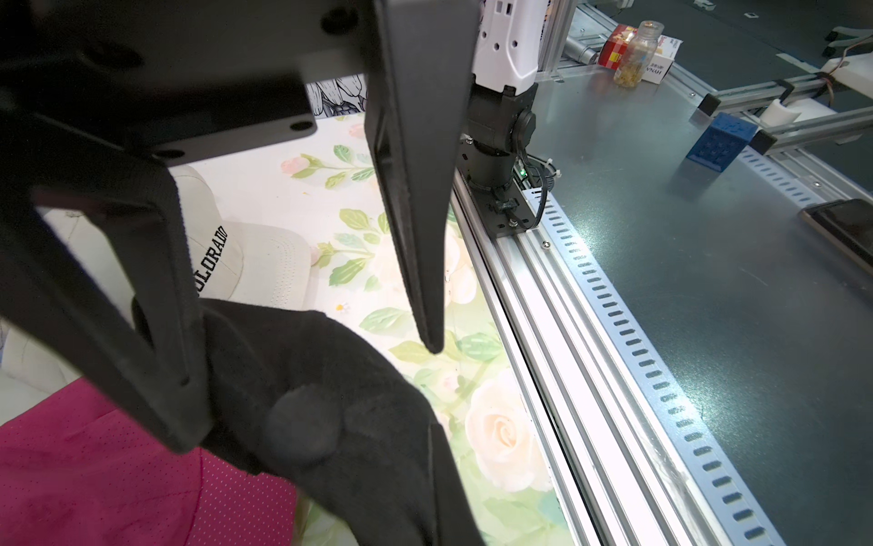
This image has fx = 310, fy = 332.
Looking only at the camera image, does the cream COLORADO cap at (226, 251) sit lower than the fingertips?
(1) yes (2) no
(2) no
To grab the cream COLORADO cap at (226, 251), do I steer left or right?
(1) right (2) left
(2) left
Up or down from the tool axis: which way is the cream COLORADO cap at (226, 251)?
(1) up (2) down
(2) down
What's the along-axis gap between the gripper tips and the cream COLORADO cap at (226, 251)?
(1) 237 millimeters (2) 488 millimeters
(1) 237 millimeters
